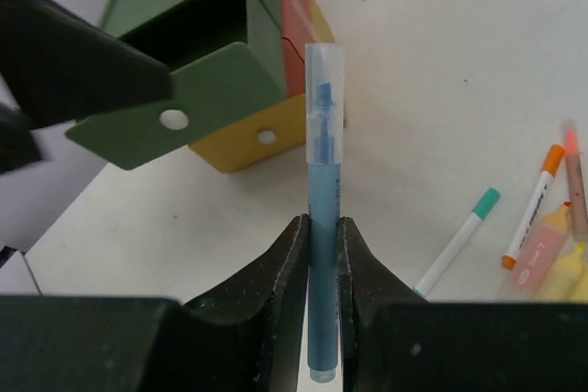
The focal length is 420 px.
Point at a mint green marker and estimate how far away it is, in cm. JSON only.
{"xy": [488, 201], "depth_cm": 37.9}
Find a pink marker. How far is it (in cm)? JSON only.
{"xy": [547, 238], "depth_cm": 33.3}
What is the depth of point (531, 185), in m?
0.375
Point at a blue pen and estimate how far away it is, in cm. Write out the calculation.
Location: (324, 57)
Edges: (325, 44), (325, 381)
Size in the image = 381 - 44 = 337 px
True size: about 11.8 cm
Depth = focal length * true size / size in the image = 420 * 11.8 / 337 = 14.7 cm
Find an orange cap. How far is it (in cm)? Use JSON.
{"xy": [554, 156], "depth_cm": 37.1}
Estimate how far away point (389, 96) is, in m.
0.510
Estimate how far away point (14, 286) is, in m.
0.640
